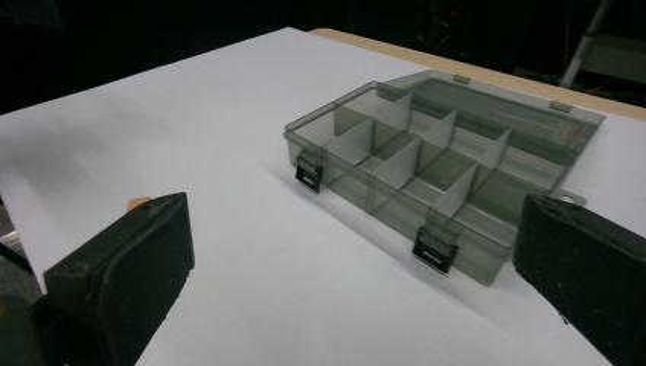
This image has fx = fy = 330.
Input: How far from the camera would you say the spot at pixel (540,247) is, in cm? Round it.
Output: 8 centimetres
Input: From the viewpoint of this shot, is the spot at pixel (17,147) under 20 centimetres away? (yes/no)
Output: No
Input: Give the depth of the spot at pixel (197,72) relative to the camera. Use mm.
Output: 488 millimetres
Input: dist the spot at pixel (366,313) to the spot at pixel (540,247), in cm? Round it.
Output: 14 centimetres
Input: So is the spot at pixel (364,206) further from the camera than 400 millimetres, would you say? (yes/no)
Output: No
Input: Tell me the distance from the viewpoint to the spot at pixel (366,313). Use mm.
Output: 201 millimetres
